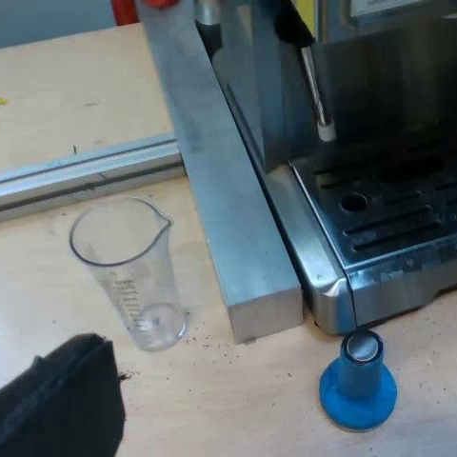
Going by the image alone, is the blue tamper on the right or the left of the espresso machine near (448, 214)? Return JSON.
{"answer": "left"}
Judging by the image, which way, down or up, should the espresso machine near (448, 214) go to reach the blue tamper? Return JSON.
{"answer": "down"}
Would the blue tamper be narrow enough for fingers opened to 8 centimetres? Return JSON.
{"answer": true}
